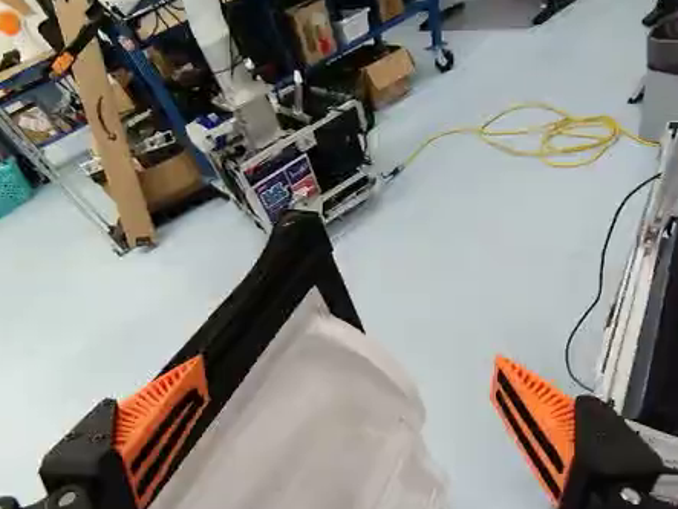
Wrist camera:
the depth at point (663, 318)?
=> About 0.40m
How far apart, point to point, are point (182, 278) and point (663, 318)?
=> About 1.71m
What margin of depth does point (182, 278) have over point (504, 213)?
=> About 0.30m
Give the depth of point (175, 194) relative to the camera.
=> About 2.12m
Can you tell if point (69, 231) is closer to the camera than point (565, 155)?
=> No
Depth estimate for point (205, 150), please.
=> About 1.41m
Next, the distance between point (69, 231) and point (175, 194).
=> About 1.03m
